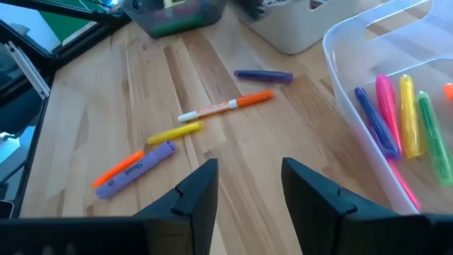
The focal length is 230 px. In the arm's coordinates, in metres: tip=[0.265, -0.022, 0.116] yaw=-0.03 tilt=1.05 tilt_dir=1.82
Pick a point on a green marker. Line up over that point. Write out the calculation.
Green marker: at (439, 153)
Going straight down, the gripper lands at: (302, 225)
Offset right in the image: about 0.120 m
Offset up in the image: about 0.045 m
Image right, in the arm's axes = (cos(yaw), sin(yaw)) = (cos(-0.03), sin(-0.03)) = (1.000, -0.030)
Image up, in the arm's axes = (-sin(yaw), cos(yaw)) = (0.030, 1.000)
Move = offset right * image right + offset up * image up = 0.120 * (1.000, -0.030) + 0.045 * (0.030, 1.000) = (0.121, 0.041) m
Target = tip + move = (0.265, -0.022) + (0.121, 0.041) = (0.386, 0.019) m
Distance to move = sqrt(0.121^2 + 0.041^2) = 0.128 m
Lined up to begin with (within 0.02 m)? 0.128 >= 0.02, so no
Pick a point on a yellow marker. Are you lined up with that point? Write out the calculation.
Yellow marker: at (194, 127)
Going straight down, the gripper lands at: (302, 225)
Offset right in the image: about -0.117 m
Offset up in the image: about 0.132 m
Image right, in the arm's axes = (cos(yaw), sin(yaw)) = (cos(-0.03), sin(-0.03)) = (1.000, -0.030)
Image up, in the arm's axes = (-sin(yaw), cos(yaw)) = (0.030, 1.000)
Move = offset right * image right + offset up * image up = -0.117 * (1.000, -0.030) + 0.132 * (0.030, 1.000) = (-0.113, 0.136) m
Target = tip + move = (0.265, -0.022) + (-0.113, 0.136) = (0.152, 0.114) m
Distance to move = sqrt((-0.113)^2 + 0.136^2) = 0.177 m
Lined up (within 0.02 m)? 0.177 >= 0.02, so no
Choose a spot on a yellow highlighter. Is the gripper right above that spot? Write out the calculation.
Yellow highlighter: at (413, 144)
Going straight down, the gripper lands at: (302, 225)
Offset right in the image: about 0.104 m
Offset up in the image: about 0.055 m
Image right, in the arm's axes = (cos(yaw), sin(yaw)) = (cos(-0.03), sin(-0.03)) = (1.000, -0.030)
Image up, in the arm's axes = (-sin(yaw), cos(yaw)) = (0.030, 1.000)
Move = offset right * image right + offset up * image up = 0.104 * (1.000, -0.030) + 0.055 * (0.030, 1.000) = (0.106, 0.052) m
Target = tip + move = (0.265, -0.022) + (0.106, 0.052) = (0.371, 0.030) m
Distance to move = sqrt(0.106^2 + 0.052^2) = 0.118 m
Lined up (within 0.02 m)? 0.118 >= 0.02, so no
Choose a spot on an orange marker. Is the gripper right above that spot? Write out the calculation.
Orange marker: at (136, 156)
Going straight down, the gripper lands at: (302, 225)
Offset right in the image: about -0.206 m
Offset up in the image: about 0.104 m
Image right, in the arm's axes = (cos(yaw), sin(yaw)) = (cos(-0.03), sin(-0.03)) = (1.000, -0.030)
Image up, in the arm's axes = (-sin(yaw), cos(yaw)) = (0.030, 1.000)
Move = offset right * image right + offset up * image up = -0.206 * (1.000, -0.030) + 0.104 * (0.030, 1.000) = (-0.203, 0.110) m
Target = tip + move = (0.265, -0.022) + (-0.203, 0.110) = (0.062, 0.088) m
Distance to move = sqrt((-0.203)^2 + 0.110^2) = 0.231 m
Lined up (within 0.02 m)? 0.231 >= 0.02, so no
